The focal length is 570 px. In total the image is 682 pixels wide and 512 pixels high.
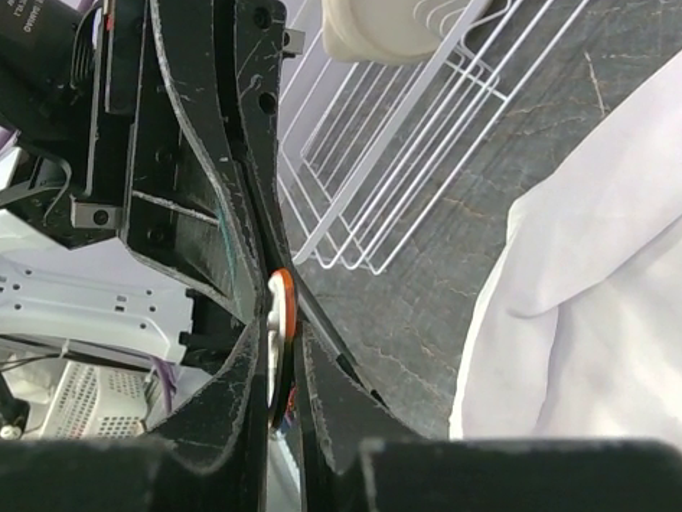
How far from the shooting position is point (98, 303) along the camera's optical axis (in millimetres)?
488

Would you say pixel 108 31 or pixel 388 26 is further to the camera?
pixel 388 26

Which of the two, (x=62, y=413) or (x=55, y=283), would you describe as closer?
(x=55, y=283)

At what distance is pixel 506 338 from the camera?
0.35 m

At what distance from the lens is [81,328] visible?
482 millimetres

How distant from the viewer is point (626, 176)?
350 millimetres

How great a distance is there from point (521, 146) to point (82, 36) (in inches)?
13.72

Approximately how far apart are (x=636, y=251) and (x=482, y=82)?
0.725ft

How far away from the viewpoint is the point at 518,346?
35.6 cm

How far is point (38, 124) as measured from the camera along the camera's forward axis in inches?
10.17

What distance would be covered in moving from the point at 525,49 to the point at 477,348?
0.30 meters

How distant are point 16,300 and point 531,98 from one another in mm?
467

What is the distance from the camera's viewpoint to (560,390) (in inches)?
14.79

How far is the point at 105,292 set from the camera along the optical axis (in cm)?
49.6

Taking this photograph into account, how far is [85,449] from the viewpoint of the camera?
36 millimetres

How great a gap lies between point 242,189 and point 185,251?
0.04m

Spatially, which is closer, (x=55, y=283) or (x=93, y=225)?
(x=93, y=225)

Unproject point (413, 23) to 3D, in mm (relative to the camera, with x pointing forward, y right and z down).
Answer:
(512, 64, -209)

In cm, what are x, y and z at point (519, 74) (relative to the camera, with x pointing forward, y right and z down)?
(49.8, 15.3, -15.6)

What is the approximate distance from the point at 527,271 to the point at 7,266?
1.387 ft

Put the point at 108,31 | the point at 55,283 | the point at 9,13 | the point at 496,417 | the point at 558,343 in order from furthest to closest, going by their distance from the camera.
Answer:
the point at 55,283, the point at 558,343, the point at 496,417, the point at 9,13, the point at 108,31

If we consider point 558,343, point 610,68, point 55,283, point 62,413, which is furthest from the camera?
point 62,413

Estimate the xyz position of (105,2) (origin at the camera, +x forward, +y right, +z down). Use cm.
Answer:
(19.3, -8.4, -9.1)
